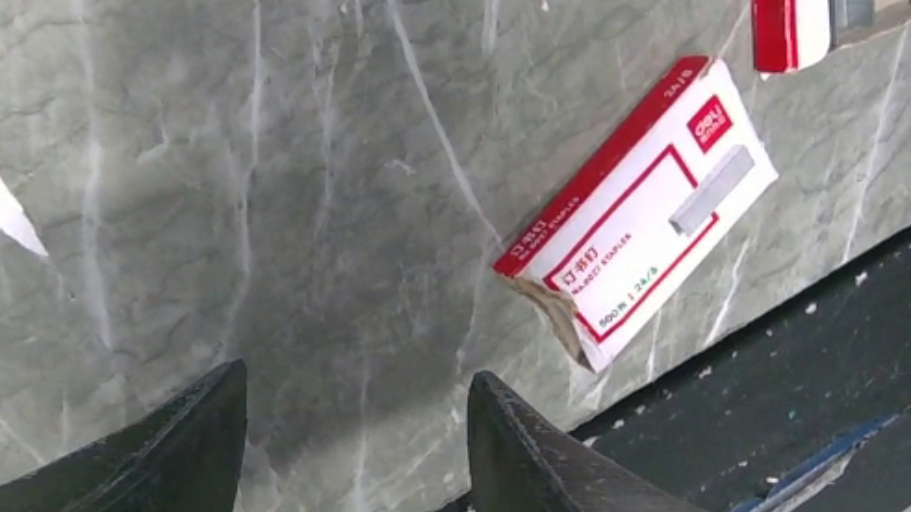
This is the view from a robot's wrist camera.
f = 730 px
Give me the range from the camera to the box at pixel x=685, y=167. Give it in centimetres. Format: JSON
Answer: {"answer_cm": 17}
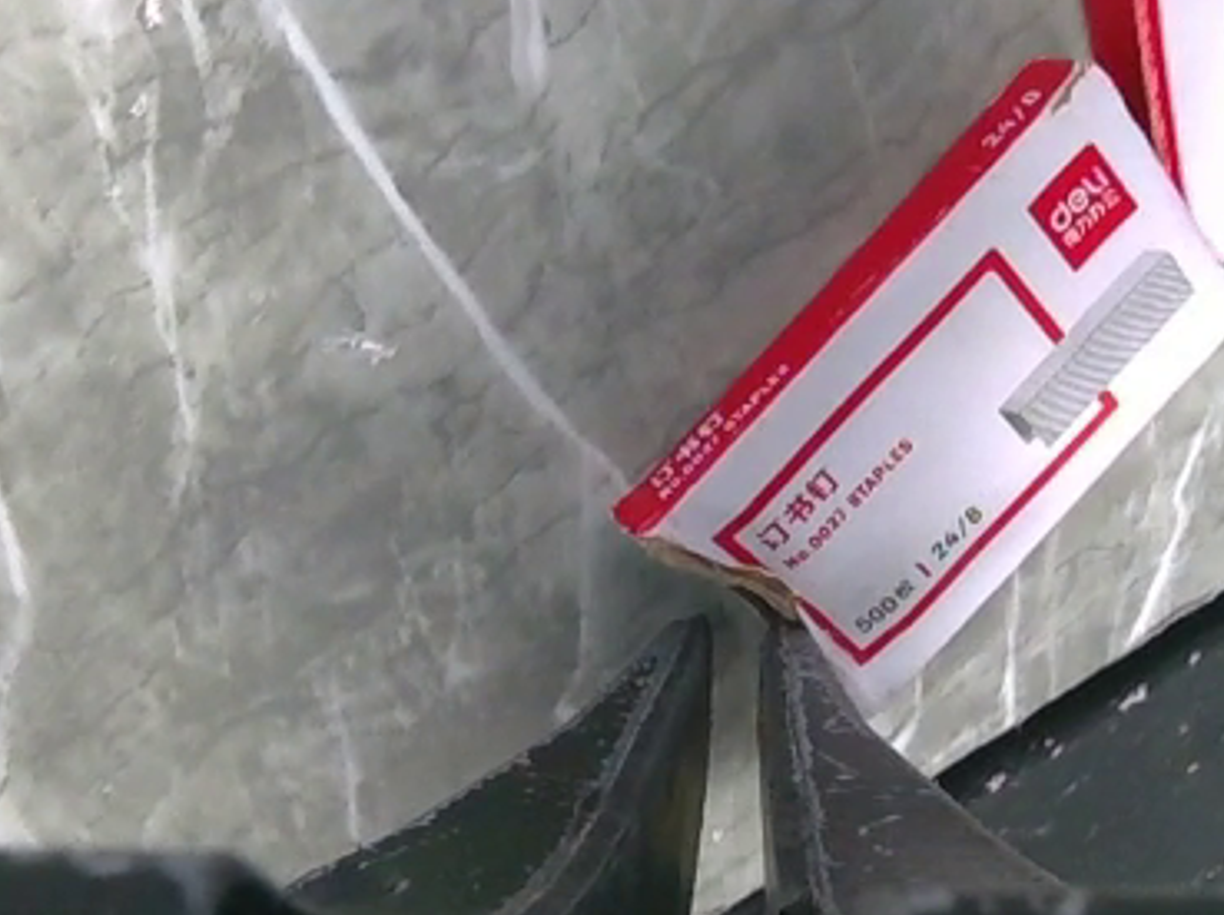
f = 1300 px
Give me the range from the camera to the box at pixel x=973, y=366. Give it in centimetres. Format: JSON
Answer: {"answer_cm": 14}
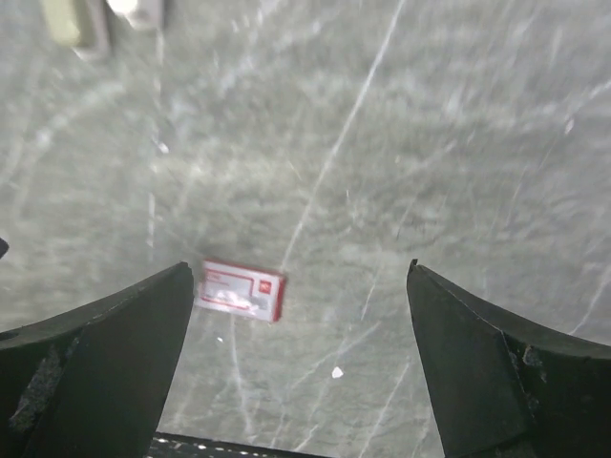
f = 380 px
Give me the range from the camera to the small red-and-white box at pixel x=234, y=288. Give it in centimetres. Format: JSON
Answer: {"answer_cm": 32}
